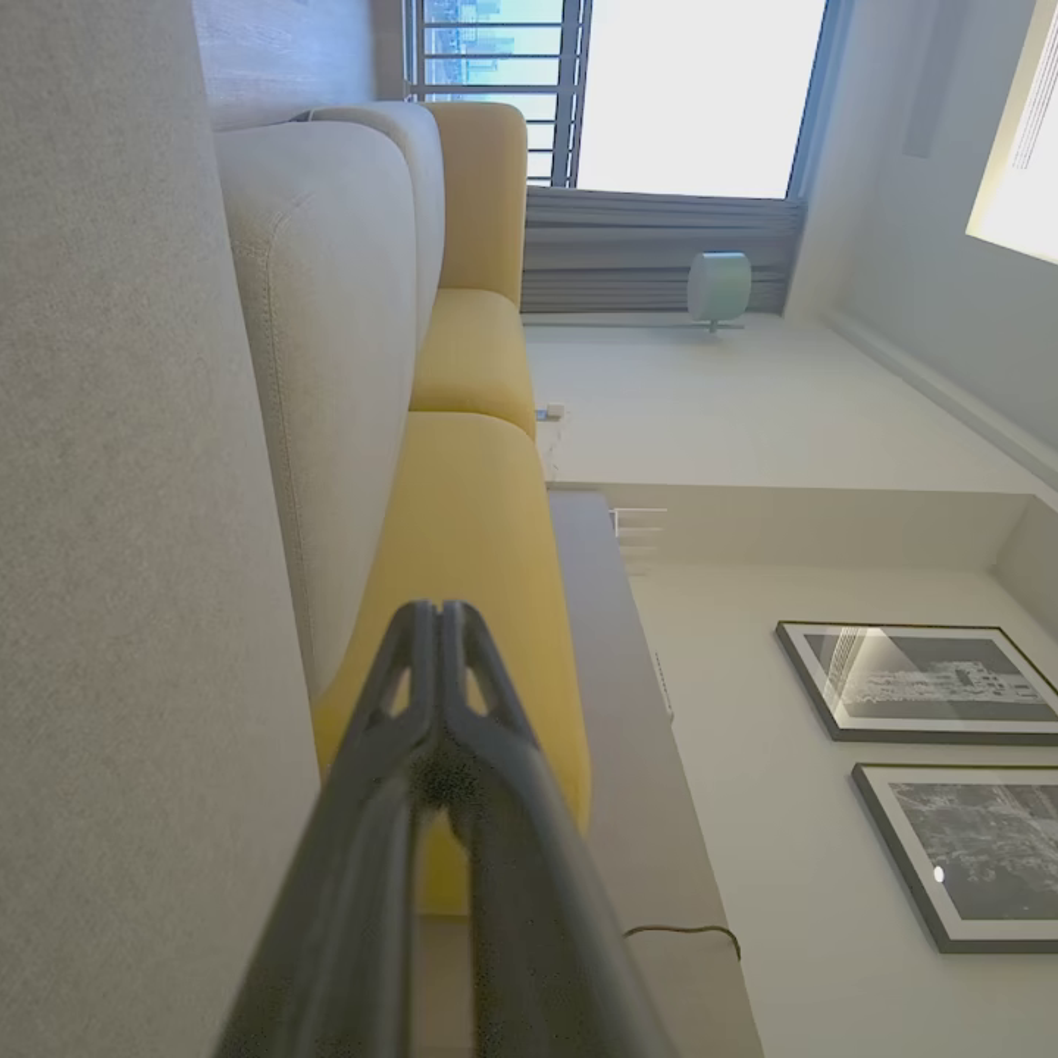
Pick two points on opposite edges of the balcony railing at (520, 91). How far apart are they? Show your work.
Real size ≈ 84.8 cm
Endpoints: (409, 90), (583, 93)
Apparent size = sqrt((583 - 409)^2 + (93 - 90)^2) = 174 px
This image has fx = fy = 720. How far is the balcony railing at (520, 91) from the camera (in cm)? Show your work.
Distance from the camera = focal length * real size / apparent size = 720 * 84.8 / 174 = 350.9 cm
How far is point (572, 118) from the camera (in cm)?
349.4
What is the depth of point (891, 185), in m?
3.297
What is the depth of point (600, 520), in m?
1.970
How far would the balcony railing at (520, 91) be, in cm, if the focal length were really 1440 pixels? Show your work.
Distance from the camera = focal length * real size / apparent size = 1440 * 84.8 / 174 = 701.8 cm
